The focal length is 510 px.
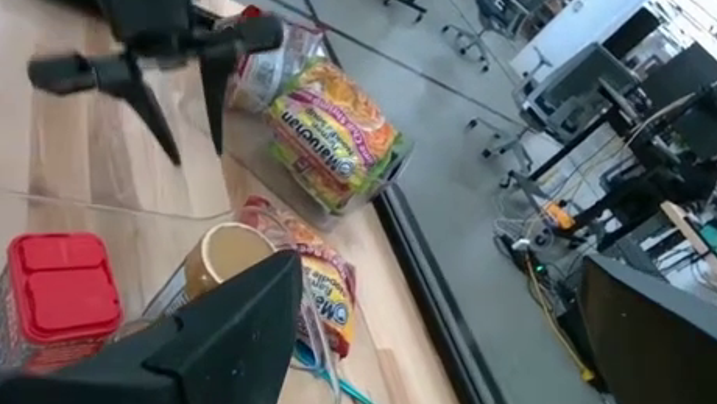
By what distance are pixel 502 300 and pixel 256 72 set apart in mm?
2329

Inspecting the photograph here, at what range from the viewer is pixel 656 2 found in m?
4.133

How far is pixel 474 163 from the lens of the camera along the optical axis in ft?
12.055

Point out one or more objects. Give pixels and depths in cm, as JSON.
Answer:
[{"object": "cup", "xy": [228, 255], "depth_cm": 33.6}]

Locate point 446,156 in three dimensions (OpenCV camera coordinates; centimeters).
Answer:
(60.9, -31.2, 344.7)

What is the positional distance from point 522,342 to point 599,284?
103.19 inches

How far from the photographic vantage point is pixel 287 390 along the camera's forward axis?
1.427 feet

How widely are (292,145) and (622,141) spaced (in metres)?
3.217

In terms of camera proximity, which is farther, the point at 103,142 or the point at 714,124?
the point at 714,124

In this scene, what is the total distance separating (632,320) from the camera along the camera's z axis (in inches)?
3.29

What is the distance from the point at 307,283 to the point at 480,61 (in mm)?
5335

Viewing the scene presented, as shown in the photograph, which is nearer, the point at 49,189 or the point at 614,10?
the point at 49,189

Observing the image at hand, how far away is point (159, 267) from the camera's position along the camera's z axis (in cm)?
43.5

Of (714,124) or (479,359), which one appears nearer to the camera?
(479,359)

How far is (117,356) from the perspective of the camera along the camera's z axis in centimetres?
6.4

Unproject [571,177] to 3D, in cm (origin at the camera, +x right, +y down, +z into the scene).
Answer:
(158.1, -18.5, 364.5)

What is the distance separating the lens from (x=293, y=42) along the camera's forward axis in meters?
0.624

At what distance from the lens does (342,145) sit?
55.0cm
